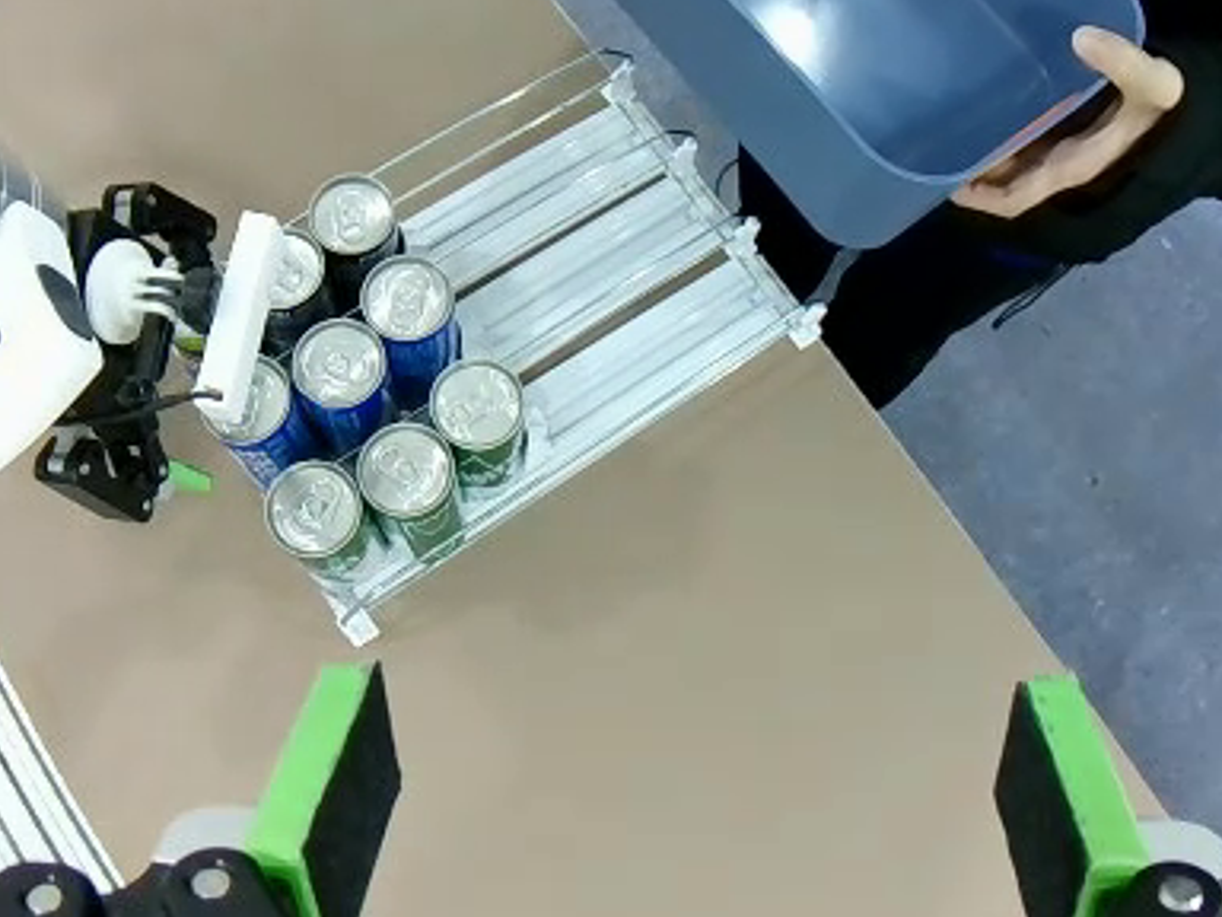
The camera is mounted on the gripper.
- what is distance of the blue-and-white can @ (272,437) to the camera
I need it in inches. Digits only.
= 23.5
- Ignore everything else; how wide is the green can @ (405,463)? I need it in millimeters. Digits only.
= 48
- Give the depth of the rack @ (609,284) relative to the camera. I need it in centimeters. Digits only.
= 78.9
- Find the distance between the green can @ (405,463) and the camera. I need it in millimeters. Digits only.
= 594
